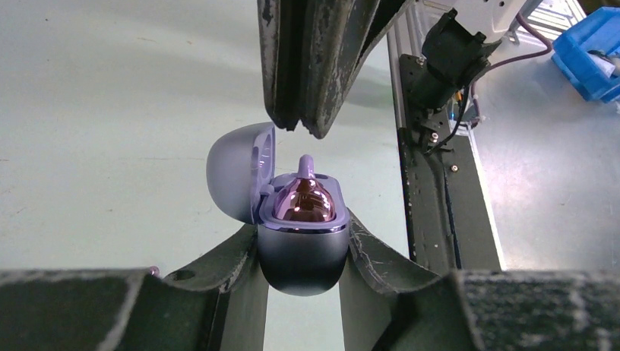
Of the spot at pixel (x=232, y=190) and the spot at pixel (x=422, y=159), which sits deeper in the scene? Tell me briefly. My answer is the spot at pixel (x=422, y=159).
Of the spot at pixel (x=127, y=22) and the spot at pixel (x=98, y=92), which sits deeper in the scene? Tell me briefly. My answer is the spot at pixel (x=127, y=22).
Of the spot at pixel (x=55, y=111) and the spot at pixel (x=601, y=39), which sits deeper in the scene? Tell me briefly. My answer is the spot at pixel (x=601, y=39).
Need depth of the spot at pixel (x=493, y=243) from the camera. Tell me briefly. 16.9 inches or so.
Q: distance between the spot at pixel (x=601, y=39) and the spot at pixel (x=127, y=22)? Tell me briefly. Around 36.3 inches.
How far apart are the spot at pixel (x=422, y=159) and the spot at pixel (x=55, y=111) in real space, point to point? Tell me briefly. Around 18.9 inches, point to point.
